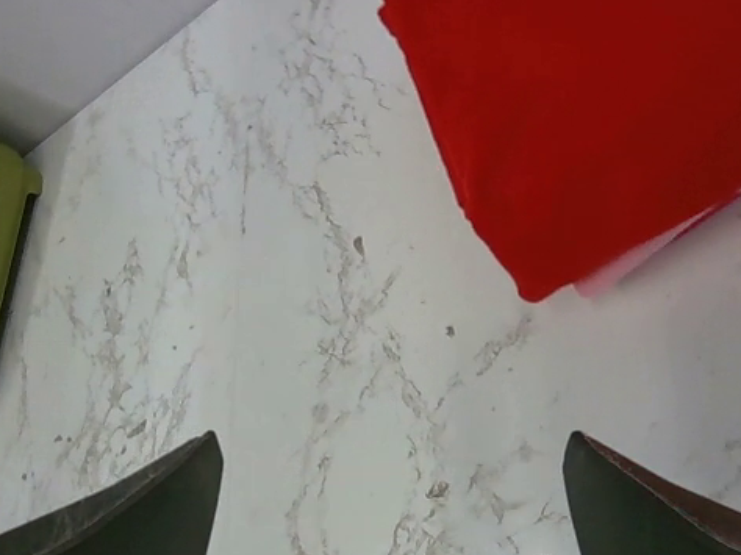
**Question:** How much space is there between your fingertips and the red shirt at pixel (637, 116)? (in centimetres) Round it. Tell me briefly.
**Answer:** About 16 cm straight-line.

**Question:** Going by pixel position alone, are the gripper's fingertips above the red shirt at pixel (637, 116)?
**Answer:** No.

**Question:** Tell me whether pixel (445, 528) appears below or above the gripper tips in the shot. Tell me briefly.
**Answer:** In the shot, pixel (445, 528) is below the gripper tips.

